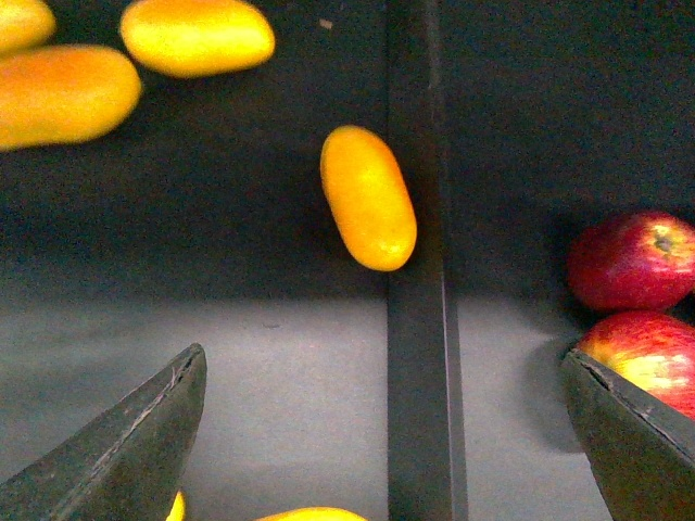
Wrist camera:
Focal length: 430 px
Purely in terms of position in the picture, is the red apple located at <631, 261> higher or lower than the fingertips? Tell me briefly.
The red apple located at <631, 261> is higher in the picture.

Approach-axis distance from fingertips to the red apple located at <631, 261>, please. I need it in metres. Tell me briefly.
Something like 0.167 meters.

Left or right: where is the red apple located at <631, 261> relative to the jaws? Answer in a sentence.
I'm going with right.

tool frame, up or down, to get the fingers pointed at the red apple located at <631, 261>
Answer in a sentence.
Move down.

